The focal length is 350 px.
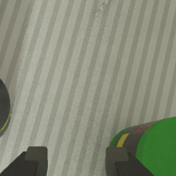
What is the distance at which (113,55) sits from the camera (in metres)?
0.346

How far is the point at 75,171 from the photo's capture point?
0.318m

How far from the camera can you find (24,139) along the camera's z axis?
31.4cm

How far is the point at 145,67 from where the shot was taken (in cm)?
35.1

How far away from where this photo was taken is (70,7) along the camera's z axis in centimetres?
34.6

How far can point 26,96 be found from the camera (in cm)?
32.2

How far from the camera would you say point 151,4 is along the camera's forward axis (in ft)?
1.198

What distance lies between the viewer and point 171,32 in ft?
1.194

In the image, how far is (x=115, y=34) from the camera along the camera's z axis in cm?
35.1
